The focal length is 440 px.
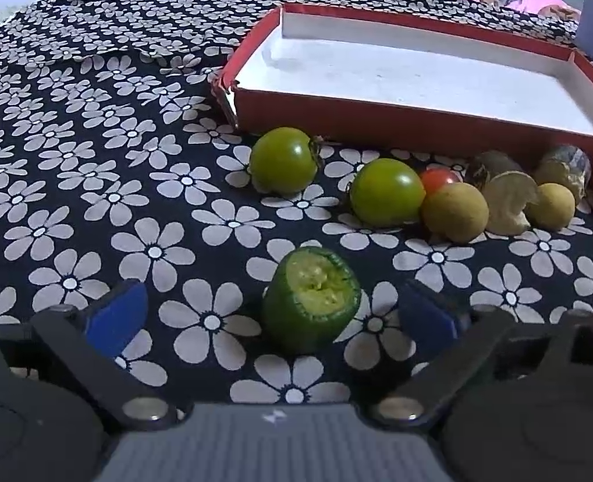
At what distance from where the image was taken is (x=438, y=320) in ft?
0.378

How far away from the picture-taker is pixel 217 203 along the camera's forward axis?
0.209 m

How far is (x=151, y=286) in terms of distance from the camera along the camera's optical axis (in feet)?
0.542

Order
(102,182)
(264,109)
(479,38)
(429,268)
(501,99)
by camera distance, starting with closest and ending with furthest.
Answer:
(429,268)
(102,182)
(264,109)
(501,99)
(479,38)

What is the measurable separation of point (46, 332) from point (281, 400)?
82mm

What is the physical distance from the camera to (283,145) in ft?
0.691

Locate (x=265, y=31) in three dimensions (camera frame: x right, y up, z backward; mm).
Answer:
(-26, 176, -336)

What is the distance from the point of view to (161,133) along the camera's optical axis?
0.258 metres

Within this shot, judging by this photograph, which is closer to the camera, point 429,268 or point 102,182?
point 429,268

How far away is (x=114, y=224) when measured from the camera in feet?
0.607

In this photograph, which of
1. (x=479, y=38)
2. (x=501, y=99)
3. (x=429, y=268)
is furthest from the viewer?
(x=479, y=38)

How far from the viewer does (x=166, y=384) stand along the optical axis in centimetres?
13.7

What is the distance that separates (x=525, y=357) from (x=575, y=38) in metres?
0.670

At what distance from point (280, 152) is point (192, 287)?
83mm

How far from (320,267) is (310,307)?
0.016 meters

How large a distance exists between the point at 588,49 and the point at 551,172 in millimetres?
460

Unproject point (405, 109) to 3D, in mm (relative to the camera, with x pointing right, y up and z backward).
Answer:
(62, 72, -231)

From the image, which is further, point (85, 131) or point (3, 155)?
point (85, 131)

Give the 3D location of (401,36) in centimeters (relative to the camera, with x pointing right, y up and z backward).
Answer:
(10.3, 19.2, -37.4)

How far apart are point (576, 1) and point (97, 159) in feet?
12.200

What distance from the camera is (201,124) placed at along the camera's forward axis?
263 mm

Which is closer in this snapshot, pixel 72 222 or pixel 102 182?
pixel 72 222

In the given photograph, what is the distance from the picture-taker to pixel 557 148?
0.221 meters
